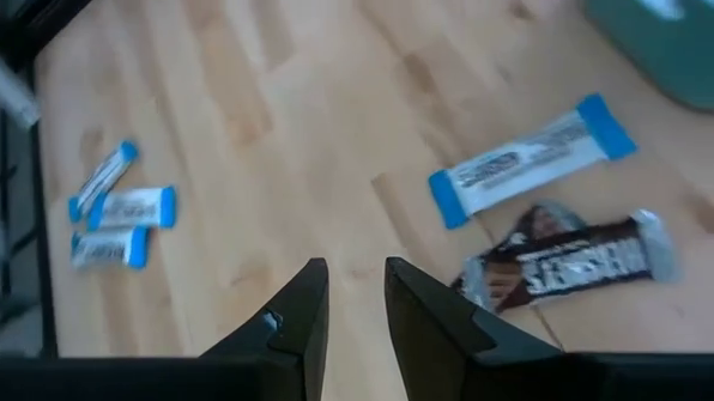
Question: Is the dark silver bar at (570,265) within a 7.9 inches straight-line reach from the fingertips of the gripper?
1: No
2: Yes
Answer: 2: Yes

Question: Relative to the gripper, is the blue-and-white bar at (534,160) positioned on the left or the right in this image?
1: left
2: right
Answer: 2: right

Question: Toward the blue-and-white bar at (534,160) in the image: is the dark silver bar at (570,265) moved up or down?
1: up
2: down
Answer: 1: up

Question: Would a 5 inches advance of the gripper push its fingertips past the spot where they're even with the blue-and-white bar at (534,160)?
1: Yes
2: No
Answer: 1: Yes

